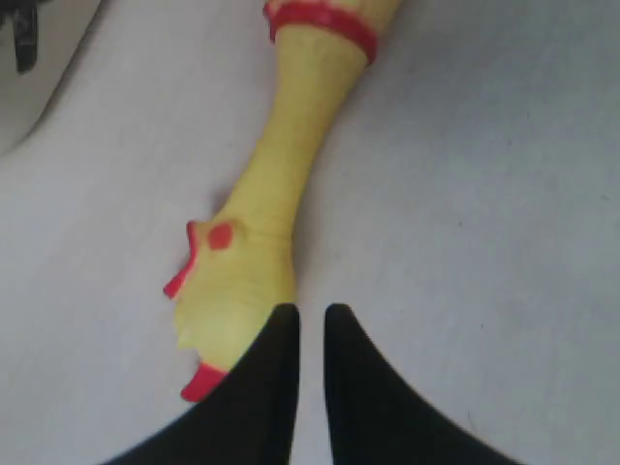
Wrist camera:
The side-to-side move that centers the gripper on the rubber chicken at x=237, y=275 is 1 in to the left.
